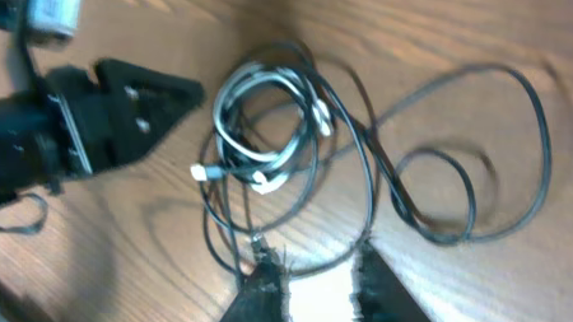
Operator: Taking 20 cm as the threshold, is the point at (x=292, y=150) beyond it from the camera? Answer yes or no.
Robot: yes
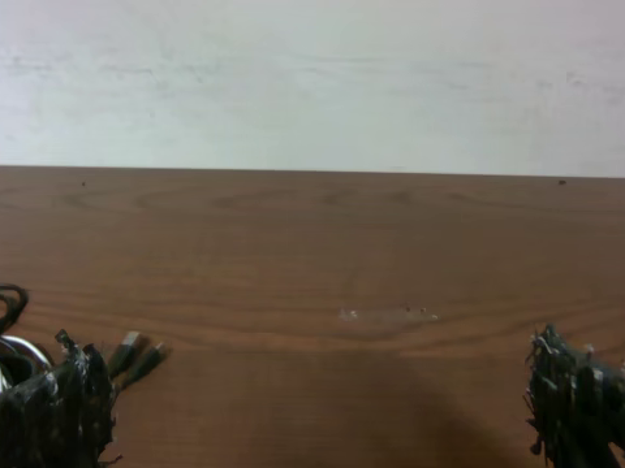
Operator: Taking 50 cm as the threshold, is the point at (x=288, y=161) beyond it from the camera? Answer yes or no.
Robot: yes
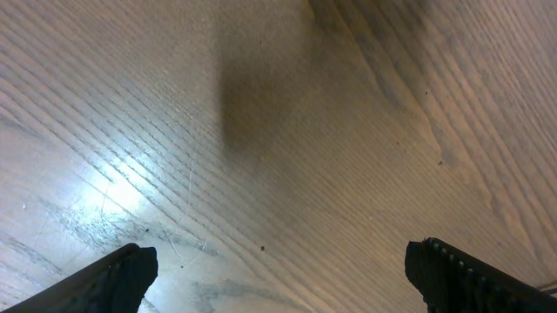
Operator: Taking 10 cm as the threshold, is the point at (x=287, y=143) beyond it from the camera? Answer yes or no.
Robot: yes
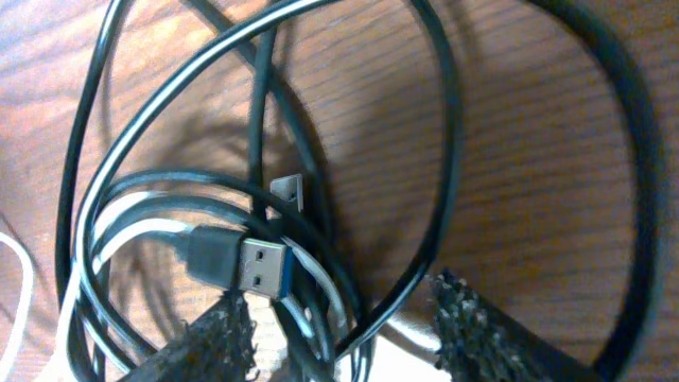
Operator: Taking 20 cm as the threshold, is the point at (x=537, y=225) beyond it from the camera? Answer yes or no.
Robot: no
